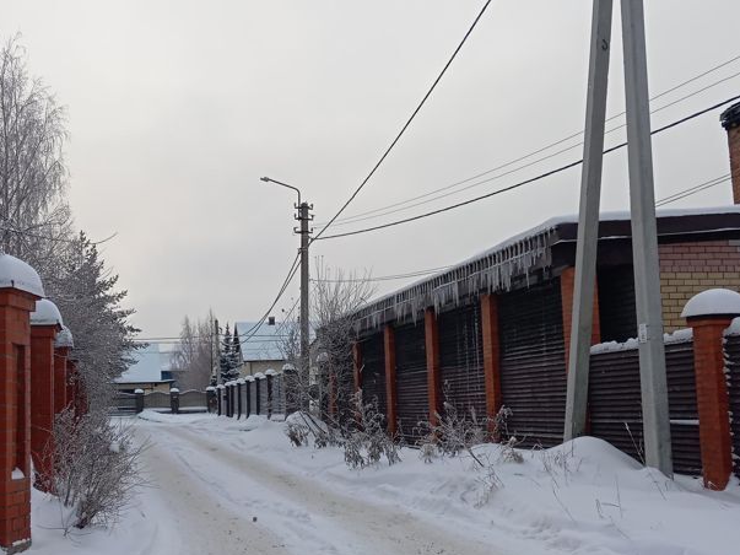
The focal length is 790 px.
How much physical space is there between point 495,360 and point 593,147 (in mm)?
5497

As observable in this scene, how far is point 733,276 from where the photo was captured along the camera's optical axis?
1250 cm

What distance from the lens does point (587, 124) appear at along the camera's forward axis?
11.0 meters

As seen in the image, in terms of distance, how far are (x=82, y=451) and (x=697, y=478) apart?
701cm

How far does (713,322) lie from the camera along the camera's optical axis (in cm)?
905

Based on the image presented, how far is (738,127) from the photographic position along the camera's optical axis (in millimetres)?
16041

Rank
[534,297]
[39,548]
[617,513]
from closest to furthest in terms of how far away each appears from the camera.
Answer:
[39,548] < [617,513] < [534,297]

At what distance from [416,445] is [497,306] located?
4947 millimetres

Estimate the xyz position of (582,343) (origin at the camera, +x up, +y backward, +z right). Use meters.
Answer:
(-0.90, -10.95, 2.86)

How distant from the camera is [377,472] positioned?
13.9 metres

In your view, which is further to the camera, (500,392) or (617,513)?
(500,392)

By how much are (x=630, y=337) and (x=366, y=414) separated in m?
9.46

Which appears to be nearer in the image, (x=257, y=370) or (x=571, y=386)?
(x=571, y=386)

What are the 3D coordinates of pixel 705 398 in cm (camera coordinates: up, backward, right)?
(-136, -909, 372)

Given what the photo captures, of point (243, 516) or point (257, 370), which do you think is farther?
point (257, 370)

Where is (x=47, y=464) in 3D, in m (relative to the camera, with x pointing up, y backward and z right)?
(-2.34, -9.50, -4.04)

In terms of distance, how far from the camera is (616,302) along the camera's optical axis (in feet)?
41.4

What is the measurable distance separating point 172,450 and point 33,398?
47.5 ft

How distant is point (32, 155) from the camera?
1925 cm

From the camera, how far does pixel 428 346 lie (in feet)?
59.8

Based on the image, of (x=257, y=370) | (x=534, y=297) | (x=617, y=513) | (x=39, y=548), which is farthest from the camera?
(x=257, y=370)

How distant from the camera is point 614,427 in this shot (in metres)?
11.2

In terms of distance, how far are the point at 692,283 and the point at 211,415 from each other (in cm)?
4780
